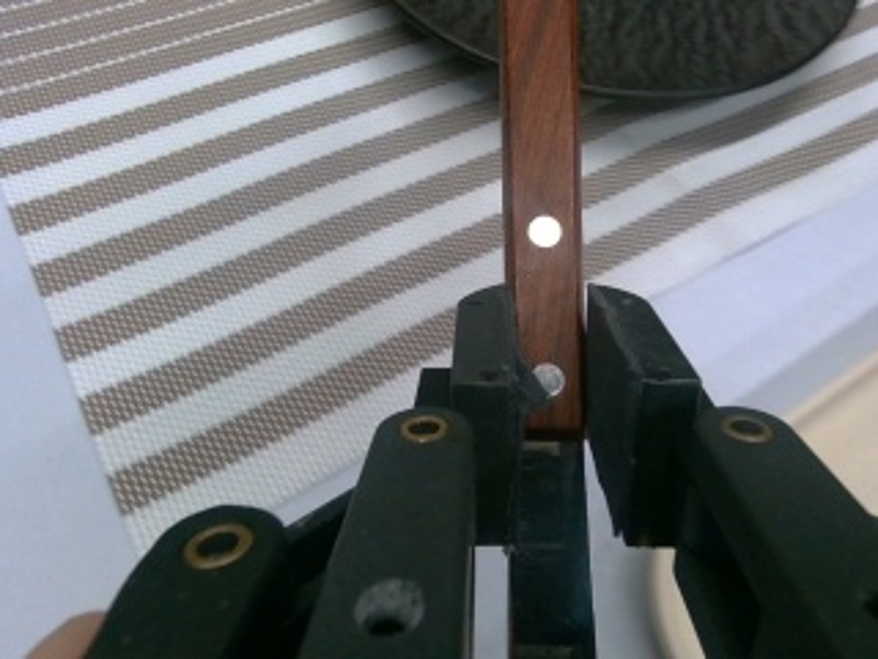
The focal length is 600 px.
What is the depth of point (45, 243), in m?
0.172
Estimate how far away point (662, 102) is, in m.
0.218
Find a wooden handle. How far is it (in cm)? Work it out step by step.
Position in the image: (539, 207)
Edge pixels: (503, 221), (579, 220)
Apparent size = √((579 - 503)² + (221 - 220)²) = 76 px
Actual size ≈ 1.4 cm
Depth = focal length · actual size / apparent size = 600 · 1.4 / 76 = 11.1 cm
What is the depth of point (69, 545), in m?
0.142
